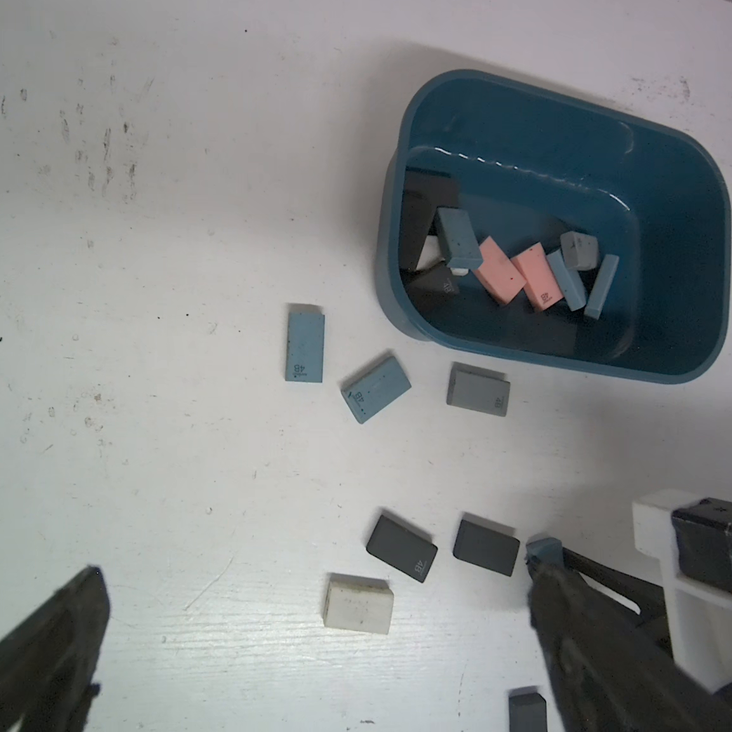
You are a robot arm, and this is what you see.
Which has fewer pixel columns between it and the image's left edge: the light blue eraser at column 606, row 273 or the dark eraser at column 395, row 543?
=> the dark eraser
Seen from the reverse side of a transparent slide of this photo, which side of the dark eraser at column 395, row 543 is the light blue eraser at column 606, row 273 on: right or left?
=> left
